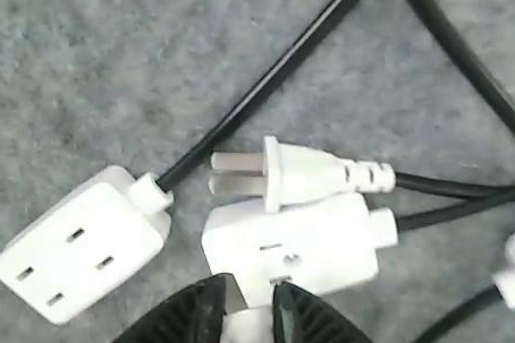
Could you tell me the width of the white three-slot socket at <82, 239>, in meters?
0.03 m
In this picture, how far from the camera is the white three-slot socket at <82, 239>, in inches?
6 in
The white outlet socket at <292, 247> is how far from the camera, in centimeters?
15 cm
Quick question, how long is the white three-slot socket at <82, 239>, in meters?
0.05 m
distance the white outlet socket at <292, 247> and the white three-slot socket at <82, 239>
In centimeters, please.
6 cm
